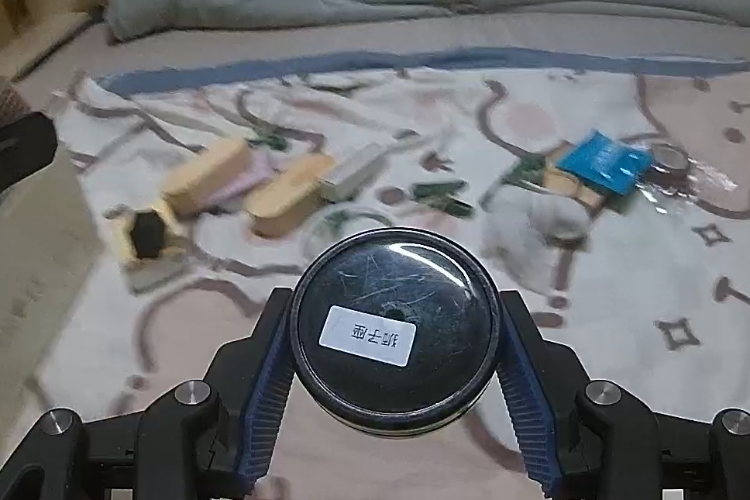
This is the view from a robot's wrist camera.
> To reach the blue packet in this image, which way should the round black tin seen at <396, 333> go vertically?
up
> I need to know whether the round black tin seen at <396, 333> is too wide for fingers that open to 3 cm. Is it? True or false?
true
> Imagine someone sliding the blue packet over to the round black tin seen at <396, 333>. Right or left, in the image?
left
> Suppose the blue packet doesn't move. Would the round black tin seen at <396, 333> have to travel farther from the camera or closer to the camera to reach it?
farther
